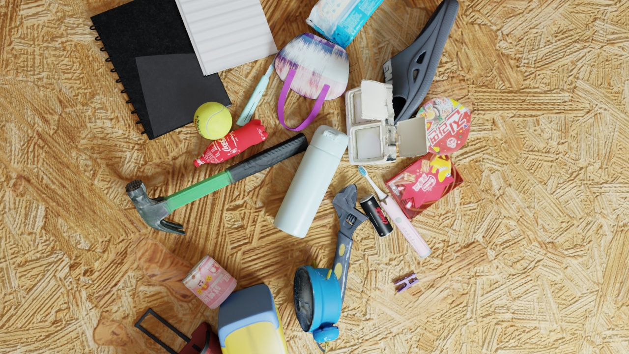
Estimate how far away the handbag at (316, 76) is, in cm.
82.6
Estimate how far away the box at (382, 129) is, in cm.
77.6
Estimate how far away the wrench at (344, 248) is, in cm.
85.7
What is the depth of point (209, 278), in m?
0.78
